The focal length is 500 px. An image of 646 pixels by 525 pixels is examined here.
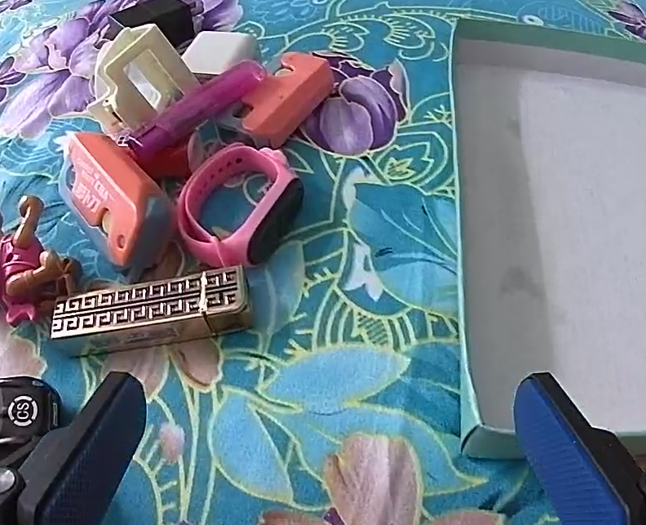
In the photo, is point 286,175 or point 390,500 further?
point 286,175

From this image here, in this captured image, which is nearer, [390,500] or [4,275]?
[390,500]

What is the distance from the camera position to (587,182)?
0.688ft

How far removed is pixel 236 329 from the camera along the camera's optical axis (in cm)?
18.2

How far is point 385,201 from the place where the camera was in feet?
0.704

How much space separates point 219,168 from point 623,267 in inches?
7.23

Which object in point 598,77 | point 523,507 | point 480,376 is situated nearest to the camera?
point 523,507

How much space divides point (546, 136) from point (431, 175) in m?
0.068

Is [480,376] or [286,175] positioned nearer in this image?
[480,376]

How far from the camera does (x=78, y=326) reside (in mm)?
173

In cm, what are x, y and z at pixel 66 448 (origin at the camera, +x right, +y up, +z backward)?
(-4.7, -3.5, -7.9)

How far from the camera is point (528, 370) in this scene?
16.3 centimetres

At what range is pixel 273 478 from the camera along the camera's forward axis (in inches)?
5.85

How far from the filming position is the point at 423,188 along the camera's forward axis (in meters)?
0.218

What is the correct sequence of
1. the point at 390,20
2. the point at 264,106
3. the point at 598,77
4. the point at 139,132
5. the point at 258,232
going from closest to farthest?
the point at 258,232 → the point at 139,132 → the point at 264,106 → the point at 598,77 → the point at 390,20

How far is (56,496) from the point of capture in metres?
0.068

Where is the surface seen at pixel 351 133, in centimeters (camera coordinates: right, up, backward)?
(1.4, 6.5, -24.5)

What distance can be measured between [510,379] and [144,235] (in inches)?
5.74

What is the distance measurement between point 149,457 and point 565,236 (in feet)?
0.600

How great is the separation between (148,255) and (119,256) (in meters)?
0.013

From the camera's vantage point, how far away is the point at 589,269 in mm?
183

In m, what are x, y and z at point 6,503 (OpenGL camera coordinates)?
(-0.052, -0.040, -0.063)

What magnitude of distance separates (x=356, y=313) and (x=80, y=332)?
0.340 feet
